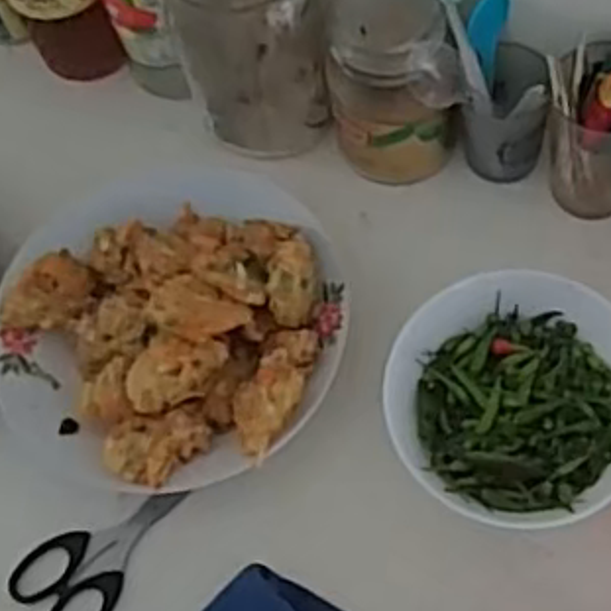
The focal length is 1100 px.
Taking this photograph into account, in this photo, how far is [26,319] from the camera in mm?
659

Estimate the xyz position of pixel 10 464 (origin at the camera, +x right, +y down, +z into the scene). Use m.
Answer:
(-0.164, 0.089, 0.643)

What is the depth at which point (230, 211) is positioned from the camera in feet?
2.291

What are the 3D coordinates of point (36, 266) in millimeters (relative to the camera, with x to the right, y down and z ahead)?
(-156, -24, 666)

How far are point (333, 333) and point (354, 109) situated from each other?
5.32 inches

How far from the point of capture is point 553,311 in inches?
24.65

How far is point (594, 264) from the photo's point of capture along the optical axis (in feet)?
2.234

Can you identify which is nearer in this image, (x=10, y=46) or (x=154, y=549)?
(x=154, y=549)

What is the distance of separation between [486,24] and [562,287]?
0.161 metres

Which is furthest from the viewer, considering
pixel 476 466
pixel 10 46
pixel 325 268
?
pixel 10 46

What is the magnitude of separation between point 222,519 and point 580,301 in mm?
236

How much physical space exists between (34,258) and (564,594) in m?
0.359

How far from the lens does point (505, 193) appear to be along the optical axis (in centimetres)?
70.8

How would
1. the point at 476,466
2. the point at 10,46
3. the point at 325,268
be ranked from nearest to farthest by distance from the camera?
the point at 476,466, the point at 325,268, the point at 10,46

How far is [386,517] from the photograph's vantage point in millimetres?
612

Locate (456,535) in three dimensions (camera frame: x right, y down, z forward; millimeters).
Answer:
(84, 126, 605)

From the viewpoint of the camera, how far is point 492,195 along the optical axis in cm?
70.7

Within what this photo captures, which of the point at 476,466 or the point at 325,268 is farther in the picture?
the point at 325,268

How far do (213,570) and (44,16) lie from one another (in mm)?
363

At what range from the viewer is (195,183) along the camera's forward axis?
2.379 ft

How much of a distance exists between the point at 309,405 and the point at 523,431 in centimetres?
12.0

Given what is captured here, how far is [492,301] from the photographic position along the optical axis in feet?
2.059
